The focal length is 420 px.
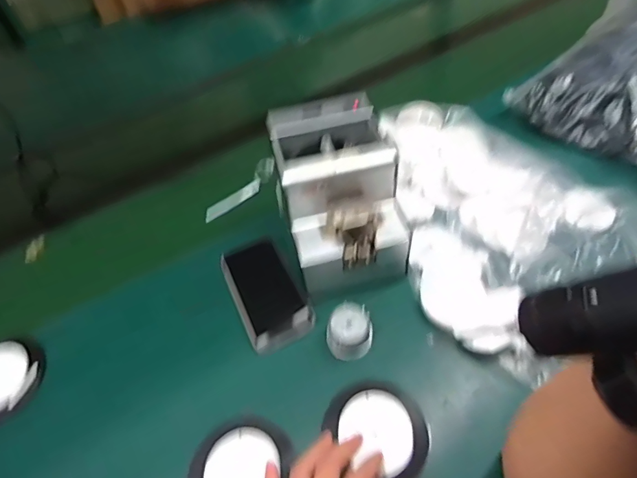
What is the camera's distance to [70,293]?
55.0cm

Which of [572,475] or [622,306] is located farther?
[572,475]

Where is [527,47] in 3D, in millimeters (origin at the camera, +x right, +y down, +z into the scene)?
(574, -526, 1131)

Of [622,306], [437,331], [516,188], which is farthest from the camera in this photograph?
[516,188]

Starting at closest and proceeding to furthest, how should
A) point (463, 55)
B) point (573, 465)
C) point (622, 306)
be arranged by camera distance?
point (622, 306), point (573, 465), point (463, 55)

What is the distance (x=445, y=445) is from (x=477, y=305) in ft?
0.48

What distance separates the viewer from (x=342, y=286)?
49.6 centimetres

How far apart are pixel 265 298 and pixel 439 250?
0.739 ft

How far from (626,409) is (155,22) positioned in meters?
1.28

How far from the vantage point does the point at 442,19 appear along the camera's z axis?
1.24 m

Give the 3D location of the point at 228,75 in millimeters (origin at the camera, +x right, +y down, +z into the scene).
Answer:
(-218, -401, 1023)

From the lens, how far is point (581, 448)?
28.1 cm

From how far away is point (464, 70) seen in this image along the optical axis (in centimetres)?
130.6

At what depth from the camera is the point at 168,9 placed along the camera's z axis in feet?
3.56

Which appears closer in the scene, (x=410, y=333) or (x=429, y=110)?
(x=410, y=333)

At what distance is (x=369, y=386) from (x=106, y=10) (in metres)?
2.24

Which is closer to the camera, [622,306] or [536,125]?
[622,306]

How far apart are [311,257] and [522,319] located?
27.4 cm

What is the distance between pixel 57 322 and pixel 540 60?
4.120 ft

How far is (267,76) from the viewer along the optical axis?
1037mm

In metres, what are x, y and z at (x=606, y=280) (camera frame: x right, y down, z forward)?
(0.110, 0.016, 0.158)

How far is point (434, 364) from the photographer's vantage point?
43.7 cm

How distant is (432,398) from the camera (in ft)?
1.37
